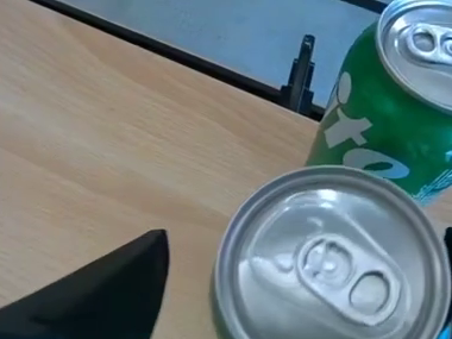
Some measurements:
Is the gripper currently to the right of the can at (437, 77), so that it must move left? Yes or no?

no

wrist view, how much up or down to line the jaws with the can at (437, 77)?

up by 0.045 m

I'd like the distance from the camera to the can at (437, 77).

0.122 m

